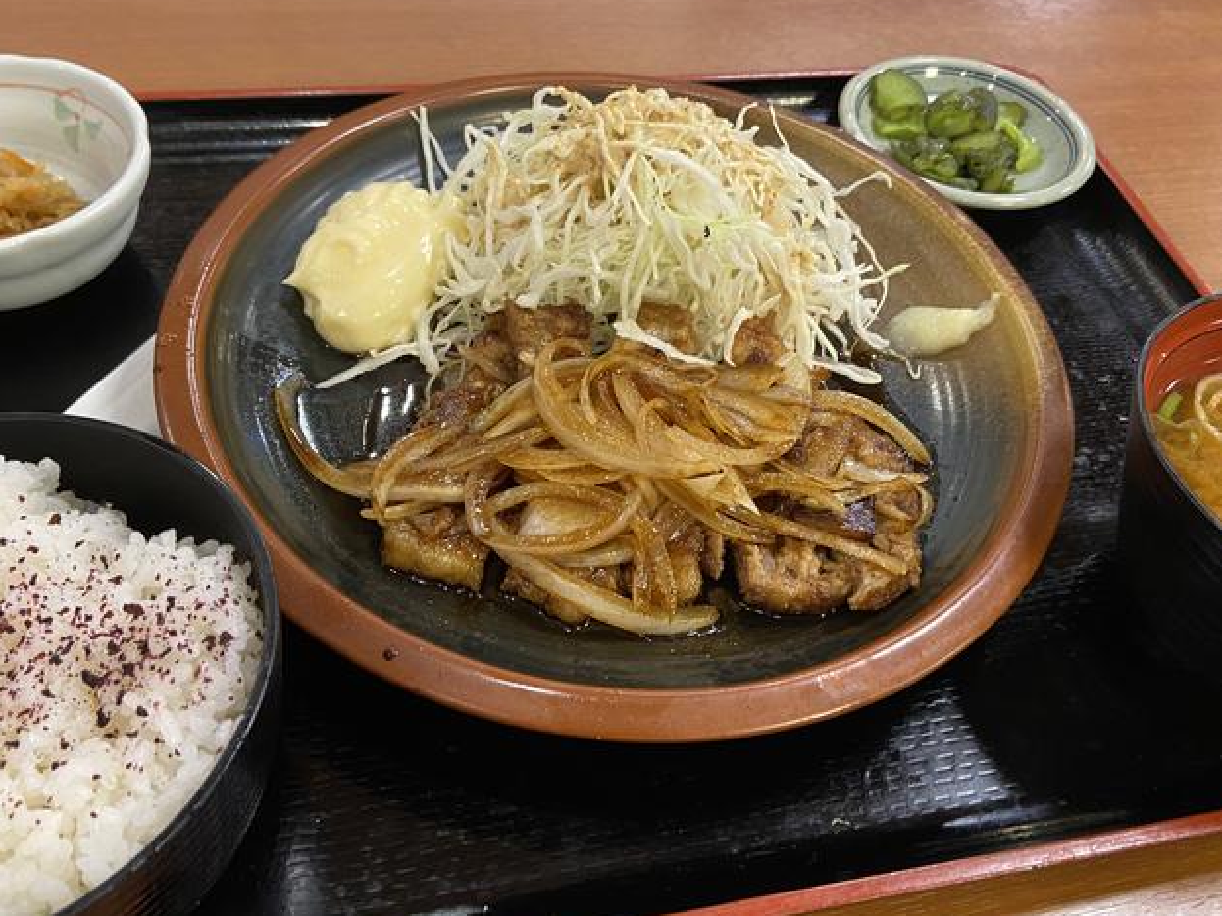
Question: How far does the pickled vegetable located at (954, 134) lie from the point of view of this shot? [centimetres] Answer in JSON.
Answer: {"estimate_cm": 52.9}

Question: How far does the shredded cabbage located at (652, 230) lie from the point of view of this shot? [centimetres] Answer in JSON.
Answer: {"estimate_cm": 44.8}

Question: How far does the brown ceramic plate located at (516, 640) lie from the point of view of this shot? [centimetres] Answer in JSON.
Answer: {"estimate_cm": 36.9}

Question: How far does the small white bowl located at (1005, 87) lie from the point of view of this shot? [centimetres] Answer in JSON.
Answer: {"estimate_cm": 56.3}

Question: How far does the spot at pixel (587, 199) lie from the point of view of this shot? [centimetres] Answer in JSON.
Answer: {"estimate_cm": 45.3}

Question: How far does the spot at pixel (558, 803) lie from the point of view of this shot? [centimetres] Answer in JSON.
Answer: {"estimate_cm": 34.5}

